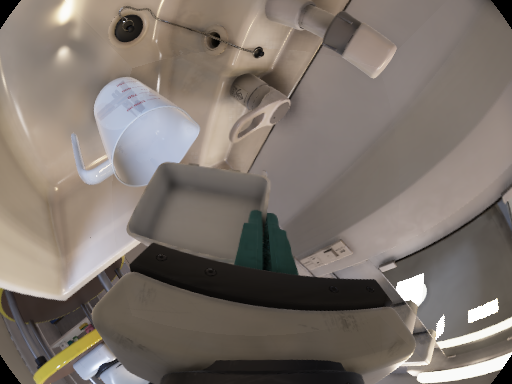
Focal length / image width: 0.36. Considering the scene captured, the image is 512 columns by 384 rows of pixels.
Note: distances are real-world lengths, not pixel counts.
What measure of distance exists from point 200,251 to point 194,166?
0.095 metres

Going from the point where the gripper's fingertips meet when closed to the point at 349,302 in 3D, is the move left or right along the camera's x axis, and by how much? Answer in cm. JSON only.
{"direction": "right", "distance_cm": 3.1}

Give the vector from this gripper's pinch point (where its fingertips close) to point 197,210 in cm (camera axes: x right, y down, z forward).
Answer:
(-7.5, -0.9, 2.7)

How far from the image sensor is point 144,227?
0.176 meters

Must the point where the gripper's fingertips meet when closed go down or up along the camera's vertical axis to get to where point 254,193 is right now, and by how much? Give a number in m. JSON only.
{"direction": "up", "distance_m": 0.029}

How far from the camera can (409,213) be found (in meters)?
0.182

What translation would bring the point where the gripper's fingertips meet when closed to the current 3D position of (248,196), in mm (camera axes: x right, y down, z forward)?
(-15, -25, 40)

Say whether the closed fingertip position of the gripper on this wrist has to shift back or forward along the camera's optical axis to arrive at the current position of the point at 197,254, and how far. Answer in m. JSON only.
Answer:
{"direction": "back", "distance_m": 0.040}

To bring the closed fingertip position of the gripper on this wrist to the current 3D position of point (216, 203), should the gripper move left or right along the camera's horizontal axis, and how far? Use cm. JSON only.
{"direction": "left", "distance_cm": 5.4}

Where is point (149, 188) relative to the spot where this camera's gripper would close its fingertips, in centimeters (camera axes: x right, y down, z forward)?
(-12.5, -3.5, -0.2)

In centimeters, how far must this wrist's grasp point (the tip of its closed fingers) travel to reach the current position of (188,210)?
9.1

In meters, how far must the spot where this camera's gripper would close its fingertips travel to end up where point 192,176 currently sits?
0.100

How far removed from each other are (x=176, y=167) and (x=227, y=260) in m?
0.127

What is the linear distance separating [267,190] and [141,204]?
136 millimetres

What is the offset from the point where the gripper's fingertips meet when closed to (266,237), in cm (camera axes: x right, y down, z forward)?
(0.2, 0.4, -4.6)

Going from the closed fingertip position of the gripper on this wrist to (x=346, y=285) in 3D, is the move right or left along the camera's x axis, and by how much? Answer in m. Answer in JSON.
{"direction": "right", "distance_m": 0.035}

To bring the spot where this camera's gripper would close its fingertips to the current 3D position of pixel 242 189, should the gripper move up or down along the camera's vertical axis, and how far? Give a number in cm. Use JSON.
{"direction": "up", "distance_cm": 3.4}

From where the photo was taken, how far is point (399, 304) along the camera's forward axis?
0.950ft

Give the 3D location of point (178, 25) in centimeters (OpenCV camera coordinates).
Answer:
(-11.1, -23.8, 16.7)

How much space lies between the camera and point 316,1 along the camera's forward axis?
0.458ft
